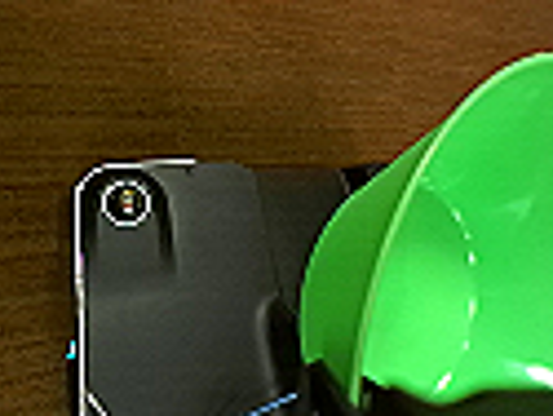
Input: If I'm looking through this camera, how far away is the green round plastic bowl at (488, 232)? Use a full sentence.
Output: Measured from the camera, the green round plastic bowl at (488, 232) is 7.3 inches away.
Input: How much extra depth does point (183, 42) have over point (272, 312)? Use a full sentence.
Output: Along the depth axis, point (183, 42) lies beyond point (272, 312) by 13.6 inches.
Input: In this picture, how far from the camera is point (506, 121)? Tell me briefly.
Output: The z-distance from the camera to point (506, 121) is 6.3 inches.
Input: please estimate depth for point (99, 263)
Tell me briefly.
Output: The z-distance from the camera to point (99, 263) is 17.2 inches.
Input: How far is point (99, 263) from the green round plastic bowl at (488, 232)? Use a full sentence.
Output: A straight line from point (99, 263) to the green round plastic bowl at (488, 232) would be 15.3 inches long.
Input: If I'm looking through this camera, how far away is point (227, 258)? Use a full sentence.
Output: Relative to the camera, point (227, 258) sits at a depth of 19.5 inches.
